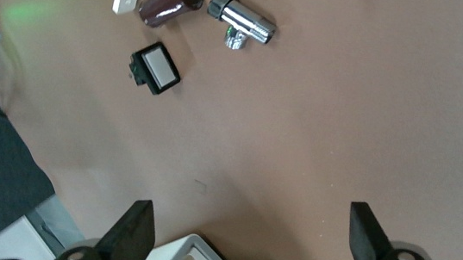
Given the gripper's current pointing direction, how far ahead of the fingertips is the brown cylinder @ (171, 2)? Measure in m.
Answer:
Approximately 0.140m.
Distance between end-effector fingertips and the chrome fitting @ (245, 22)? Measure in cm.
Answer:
Close to 16.7cm.
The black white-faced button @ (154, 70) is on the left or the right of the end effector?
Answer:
Left, that's it.
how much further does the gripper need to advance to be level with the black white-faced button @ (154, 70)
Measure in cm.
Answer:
Still 19.6cm.
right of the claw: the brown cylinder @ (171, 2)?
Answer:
no
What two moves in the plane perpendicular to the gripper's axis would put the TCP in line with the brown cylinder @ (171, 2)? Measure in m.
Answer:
Go 0.079m to the left and 0.131m up.
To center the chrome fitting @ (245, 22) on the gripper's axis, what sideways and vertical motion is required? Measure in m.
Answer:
Shift 0.013m to the left and 0.111m up.
